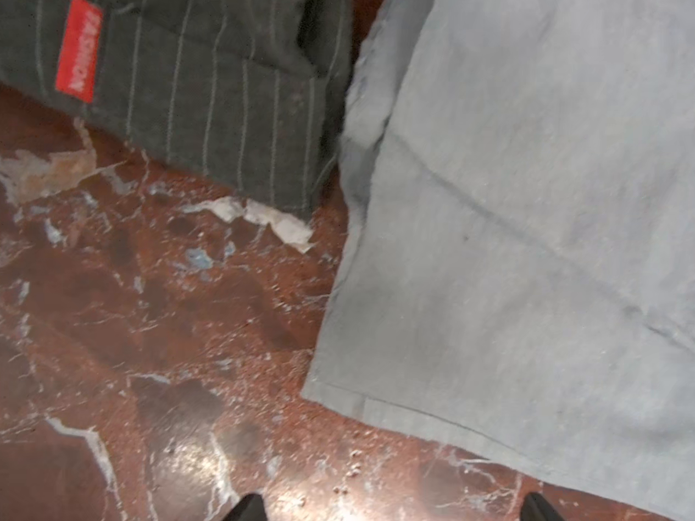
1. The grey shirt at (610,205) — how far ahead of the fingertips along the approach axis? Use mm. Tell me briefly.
The grey shirt at (610,205): 119mm.
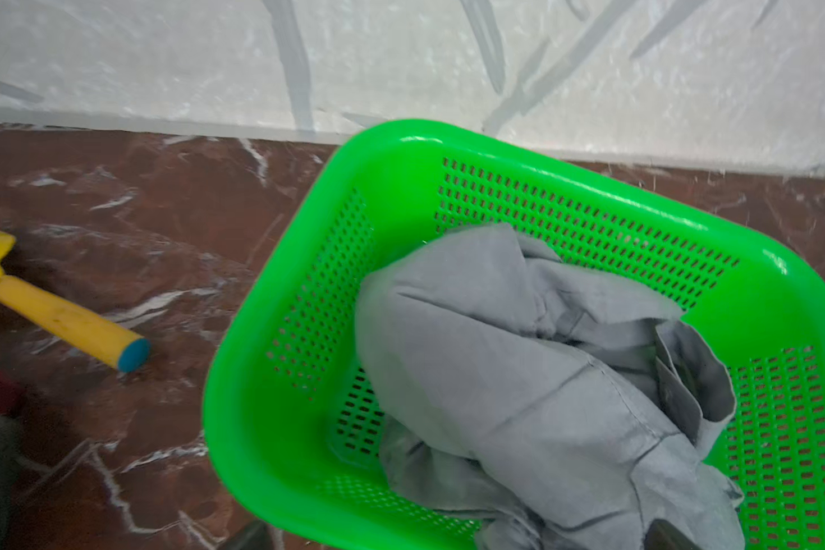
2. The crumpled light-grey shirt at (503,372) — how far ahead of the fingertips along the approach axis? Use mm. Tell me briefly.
The crumpled light-grey shirt at (503,372): 97mm.
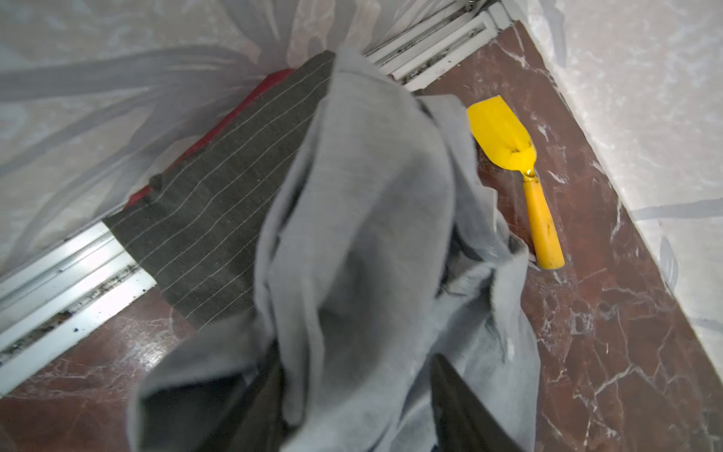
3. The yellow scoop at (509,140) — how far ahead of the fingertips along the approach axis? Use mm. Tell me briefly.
The yellow scoop at (509,140): 226mm.
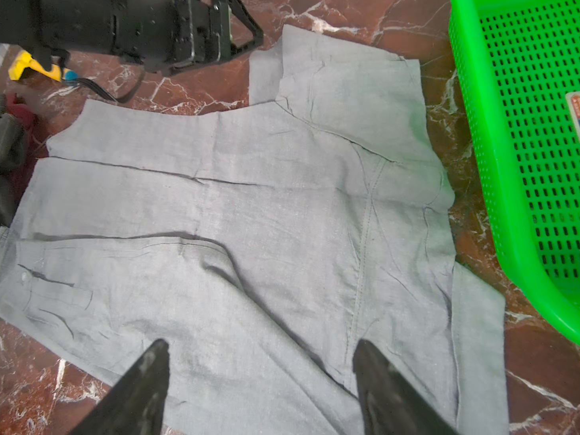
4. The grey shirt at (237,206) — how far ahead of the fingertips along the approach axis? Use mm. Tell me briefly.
The grey shirt at (237,206): 237mm.
